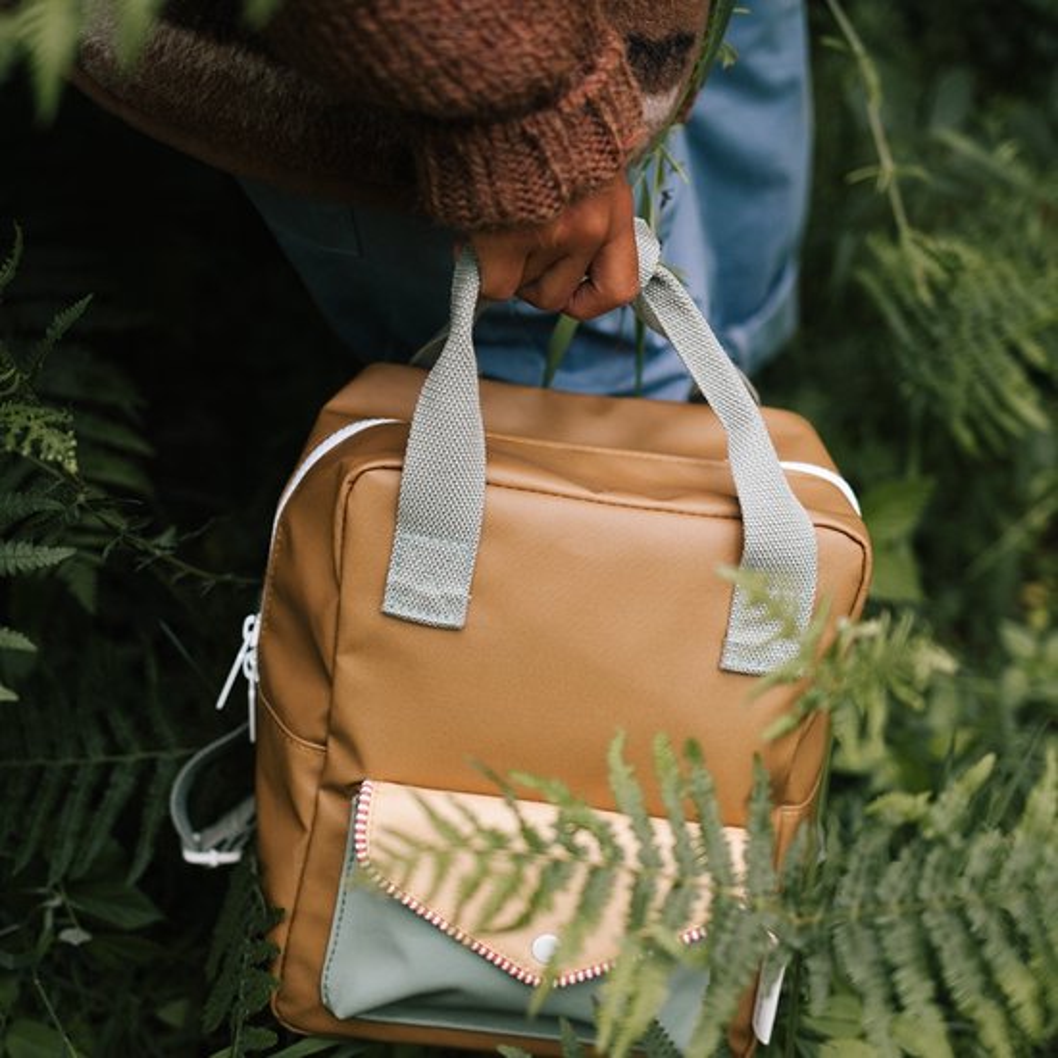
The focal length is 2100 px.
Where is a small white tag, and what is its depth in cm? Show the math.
Position in the image: (768, 999)
Endpoints: (760, 1041), (772, 960)
Size in the image = sqrt((772 - 760)^2 + (1041 - 960)^2) = 82 px
Physical size: about 4.1 cm
Depth = focal length * physical size / size in the image = 2100 * 4.1 / 82 = 105.0 cm
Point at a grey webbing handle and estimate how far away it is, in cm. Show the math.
Position in the image: (460, 476)
Endpoints: (406, 453), (806, 514)
Size in the image = sqrt((806 - 406)^2 + (514 - 453)^2) = 405 px
Physical size: about 19.1 cm
Depth = focal length * physical size / size in the image = 2100 * 19.1 / 405 = 99.0 cm
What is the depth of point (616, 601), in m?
1.00
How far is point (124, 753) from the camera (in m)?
1.20
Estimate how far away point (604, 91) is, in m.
0.90
